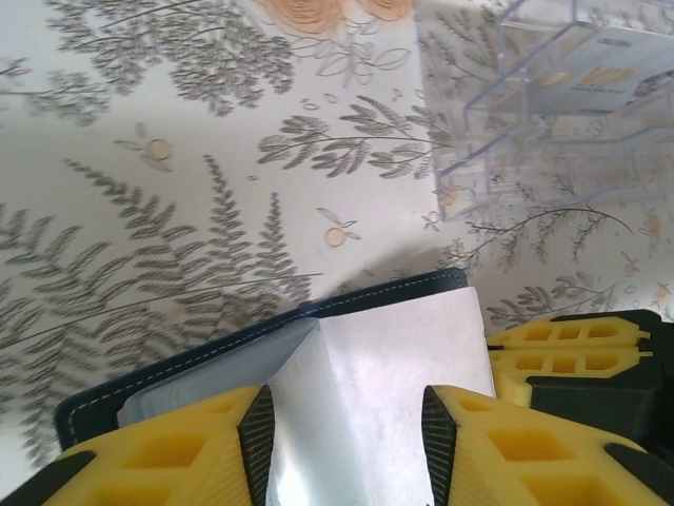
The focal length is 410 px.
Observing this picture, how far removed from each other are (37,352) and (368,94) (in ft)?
0.511

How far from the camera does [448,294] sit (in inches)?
6.10

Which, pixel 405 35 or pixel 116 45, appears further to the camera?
pixel 405 35

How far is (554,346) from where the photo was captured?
162mm

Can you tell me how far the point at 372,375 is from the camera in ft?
0.523

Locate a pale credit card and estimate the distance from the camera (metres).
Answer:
(370, 390), 0.159 metres

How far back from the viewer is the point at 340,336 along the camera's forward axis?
156 mm

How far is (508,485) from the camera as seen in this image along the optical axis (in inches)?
2.09

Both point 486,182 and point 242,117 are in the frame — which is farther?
point 486,182

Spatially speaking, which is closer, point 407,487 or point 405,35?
point 407,487

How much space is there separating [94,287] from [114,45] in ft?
0.266

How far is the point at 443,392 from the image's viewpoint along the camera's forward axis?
8.3cm

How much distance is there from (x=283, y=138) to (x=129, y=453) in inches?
4.96

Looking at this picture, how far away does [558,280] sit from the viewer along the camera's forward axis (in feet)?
0.756

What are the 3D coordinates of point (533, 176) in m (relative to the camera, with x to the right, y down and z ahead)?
(0.106, -0.042, 0.224)

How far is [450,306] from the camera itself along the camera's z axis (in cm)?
15.5

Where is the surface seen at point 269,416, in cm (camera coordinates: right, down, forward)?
(-1.6, 3.5, 8.9)
